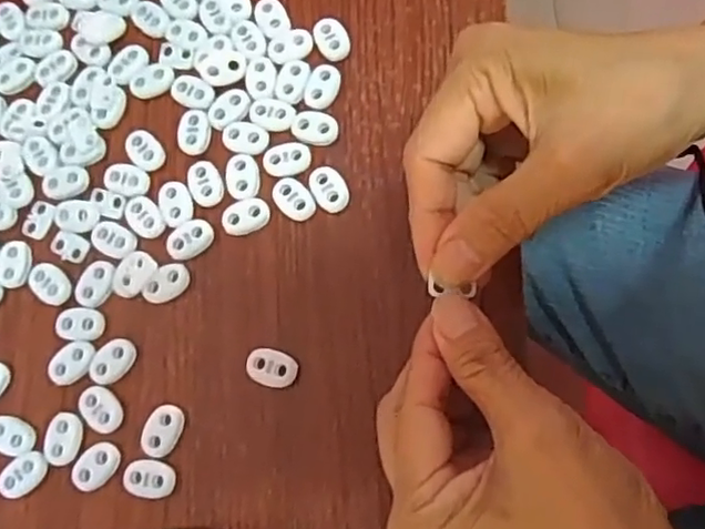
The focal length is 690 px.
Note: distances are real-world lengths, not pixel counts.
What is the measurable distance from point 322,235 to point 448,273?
3.64 inches

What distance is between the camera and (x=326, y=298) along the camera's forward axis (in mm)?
314

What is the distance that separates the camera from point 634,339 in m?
0.412

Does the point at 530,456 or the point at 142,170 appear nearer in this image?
the point at 530,456

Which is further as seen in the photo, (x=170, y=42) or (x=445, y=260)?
(x=170, y=42)

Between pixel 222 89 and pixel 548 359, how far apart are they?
0.296m

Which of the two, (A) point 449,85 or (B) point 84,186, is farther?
(B) point 84,186

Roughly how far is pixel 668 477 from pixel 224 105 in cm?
36.6

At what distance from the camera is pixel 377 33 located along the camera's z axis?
0.341 metres

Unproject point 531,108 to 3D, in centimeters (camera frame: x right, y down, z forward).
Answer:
(6.1, -5.3, 22.7)

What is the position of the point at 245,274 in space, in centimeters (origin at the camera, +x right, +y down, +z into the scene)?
(-4.8, 0.5, 32.4)

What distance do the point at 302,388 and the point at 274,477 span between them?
39mm

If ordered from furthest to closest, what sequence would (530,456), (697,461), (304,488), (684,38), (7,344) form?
1. (697,461)
2. (7,344)
3. (304,488)
4. (684,38)
5. (530,456)

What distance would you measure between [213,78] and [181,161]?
45 millimetres

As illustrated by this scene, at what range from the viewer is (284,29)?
1.133 ft

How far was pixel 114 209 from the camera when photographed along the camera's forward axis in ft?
1.126

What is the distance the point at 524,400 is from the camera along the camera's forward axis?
0.212m

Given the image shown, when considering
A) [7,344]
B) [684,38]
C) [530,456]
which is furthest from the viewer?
[7,344]

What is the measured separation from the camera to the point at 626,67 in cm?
21.7

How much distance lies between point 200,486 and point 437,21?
24.4 cm

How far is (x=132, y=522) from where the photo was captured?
1.005 ft

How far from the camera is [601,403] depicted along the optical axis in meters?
0.476

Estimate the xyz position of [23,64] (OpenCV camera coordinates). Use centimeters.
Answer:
(-16.7, -10.2, 37.2)
